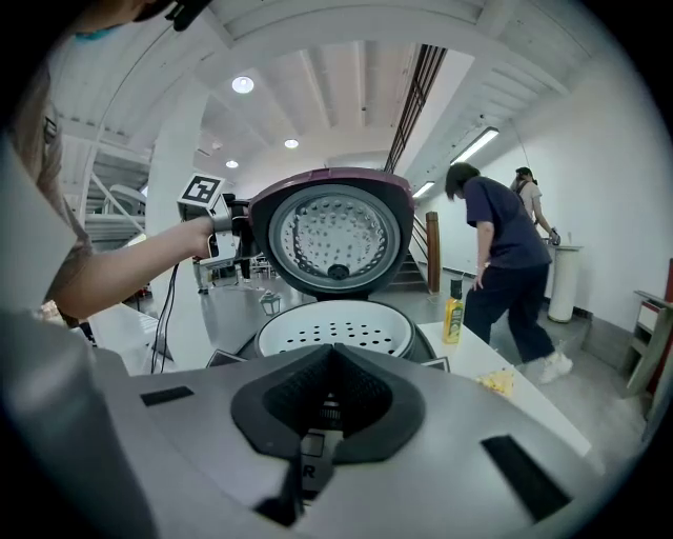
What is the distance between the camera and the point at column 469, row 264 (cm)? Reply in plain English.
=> The depth is 289 cm.
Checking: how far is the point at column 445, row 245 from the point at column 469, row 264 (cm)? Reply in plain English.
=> It comes to 112 cm.
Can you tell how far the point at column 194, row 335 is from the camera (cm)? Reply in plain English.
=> Maybe 86 cm.
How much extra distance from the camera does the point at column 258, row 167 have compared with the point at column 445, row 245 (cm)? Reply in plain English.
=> About 271 cm.
